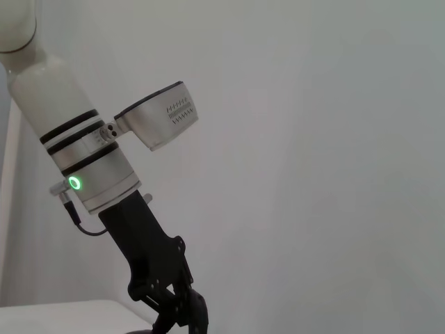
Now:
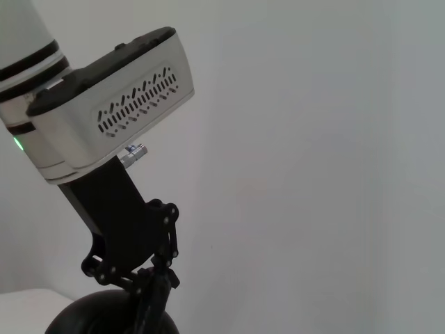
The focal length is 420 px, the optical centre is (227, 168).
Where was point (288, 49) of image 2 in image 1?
[380, 83]
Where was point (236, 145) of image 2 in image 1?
[316, 177]
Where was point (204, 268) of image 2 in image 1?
[274, 299]
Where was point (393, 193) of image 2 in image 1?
out of view
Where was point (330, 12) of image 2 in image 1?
[429, 48]
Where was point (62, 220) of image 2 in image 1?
hidden
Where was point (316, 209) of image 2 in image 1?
[402, 252]
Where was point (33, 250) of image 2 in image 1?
[104, 260]
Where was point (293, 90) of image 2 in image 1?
[383, 125]
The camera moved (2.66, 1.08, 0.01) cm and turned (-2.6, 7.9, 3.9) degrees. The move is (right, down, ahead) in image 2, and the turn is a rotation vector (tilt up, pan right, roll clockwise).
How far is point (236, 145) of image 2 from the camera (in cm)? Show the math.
Same point in image 1: (316, 177)
Lens distortion: small
Without the rotation = (316, 177) rotated by (2.6, -7.9, -3.9) degrees = (257, 154)
Shift in x = 257 - 236 = 21 px
Pixels from centre = 257 - 227 = 30 px
Depth = (focal length * move right - pixels from centre * move ahead) / shift = (420 * 2.66 - 30 * 0.01) / 21 = (1117.2 - 0.3) / 21 = 1116.9 / 21 = 53.2 cm
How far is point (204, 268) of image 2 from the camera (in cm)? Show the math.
Same point in image 1: (274, 299)
Lens distortion: small
Without the rotation = (274, 299) rotated by (2.6, -7.9, -3.9) degrees = (224, 276)
Shift in x = 224 - 204 = 20 px
Pixels from centre = 224 - 227 = -3 px
Depth = (focal length * move right - pixels from centre * move ahead) / shift = (420 * 2.66 - (-3) * 0.01) / 20 = (1117.2 - (-0.03)) / 20 = 1117.23 / 20 = 55.9 cm
